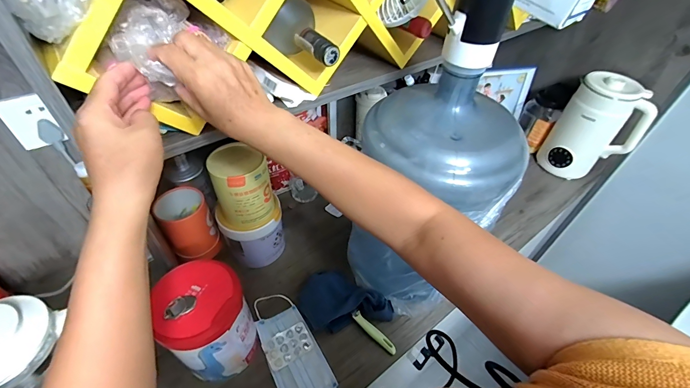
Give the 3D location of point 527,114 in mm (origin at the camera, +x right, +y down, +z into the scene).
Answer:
(591, -256, 1031)

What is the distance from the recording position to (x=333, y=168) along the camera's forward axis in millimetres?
345

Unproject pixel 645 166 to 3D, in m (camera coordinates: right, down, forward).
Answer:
(0.775, -0.071, 0.822)

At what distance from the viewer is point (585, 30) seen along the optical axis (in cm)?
82.9

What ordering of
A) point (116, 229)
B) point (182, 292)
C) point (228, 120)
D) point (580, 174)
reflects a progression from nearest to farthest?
point (116, 229) < point (228, 120) < point (182, 292) < point (580, 174)

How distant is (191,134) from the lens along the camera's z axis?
410mm

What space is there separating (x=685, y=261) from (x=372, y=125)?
1199 millimetres

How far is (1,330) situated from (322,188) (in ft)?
1.339

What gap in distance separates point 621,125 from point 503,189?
632mm

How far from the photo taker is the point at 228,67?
1.038ft

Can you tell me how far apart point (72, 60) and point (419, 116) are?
0.389 meters

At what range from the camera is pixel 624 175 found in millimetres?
890

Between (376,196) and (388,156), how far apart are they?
124 mm

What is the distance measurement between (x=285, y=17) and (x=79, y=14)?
25.4 cm

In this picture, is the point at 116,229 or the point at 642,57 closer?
the point at 116,229

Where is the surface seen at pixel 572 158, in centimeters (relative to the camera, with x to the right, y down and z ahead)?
(65.5, -10.2, 92.0)

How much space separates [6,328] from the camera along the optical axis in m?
0.372

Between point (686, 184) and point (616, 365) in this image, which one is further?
point (686, 184)

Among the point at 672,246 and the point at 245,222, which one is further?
the point at 672,246

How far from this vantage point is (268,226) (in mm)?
647

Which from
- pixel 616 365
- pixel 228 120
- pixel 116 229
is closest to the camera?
pixel 616 365

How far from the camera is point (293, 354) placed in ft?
1.925

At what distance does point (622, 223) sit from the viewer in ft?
3.407
